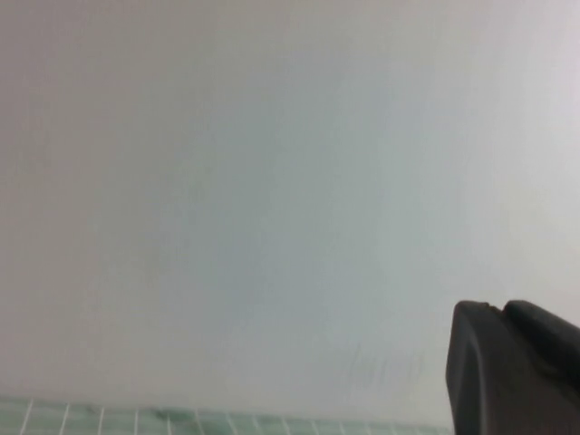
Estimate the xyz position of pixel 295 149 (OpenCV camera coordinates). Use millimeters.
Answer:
(16, -99, 732)

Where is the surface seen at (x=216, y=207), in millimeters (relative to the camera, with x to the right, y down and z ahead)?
(-92, -23, 738)

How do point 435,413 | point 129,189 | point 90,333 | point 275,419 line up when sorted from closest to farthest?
point 129,189, point 90,333, point 275,419, point 435,413

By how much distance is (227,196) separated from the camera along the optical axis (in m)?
0.736

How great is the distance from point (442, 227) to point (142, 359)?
1.578 ft

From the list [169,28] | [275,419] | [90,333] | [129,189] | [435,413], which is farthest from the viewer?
[435,413]

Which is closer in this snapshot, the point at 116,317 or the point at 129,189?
the point at 129,189

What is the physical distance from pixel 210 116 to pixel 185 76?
0.185 feet

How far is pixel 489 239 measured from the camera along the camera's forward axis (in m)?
0.849

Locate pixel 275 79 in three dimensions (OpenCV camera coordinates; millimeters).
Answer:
(-12, -183, 694)

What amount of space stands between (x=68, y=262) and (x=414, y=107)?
19.92 inches

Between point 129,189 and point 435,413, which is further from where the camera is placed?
point 435,413

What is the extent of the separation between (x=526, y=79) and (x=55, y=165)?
0.637 m

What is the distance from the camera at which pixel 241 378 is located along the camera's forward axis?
2.749 ft

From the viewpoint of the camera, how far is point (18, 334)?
0.747 metres

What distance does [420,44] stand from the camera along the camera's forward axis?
28.39 inches

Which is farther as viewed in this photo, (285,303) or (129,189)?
(285,303)

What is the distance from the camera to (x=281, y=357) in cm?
84.1

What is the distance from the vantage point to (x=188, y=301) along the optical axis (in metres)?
0.778

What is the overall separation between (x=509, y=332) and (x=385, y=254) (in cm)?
73.1

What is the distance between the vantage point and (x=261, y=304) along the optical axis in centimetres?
80.5

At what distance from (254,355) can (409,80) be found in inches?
17.88

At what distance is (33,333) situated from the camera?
2.461 feet
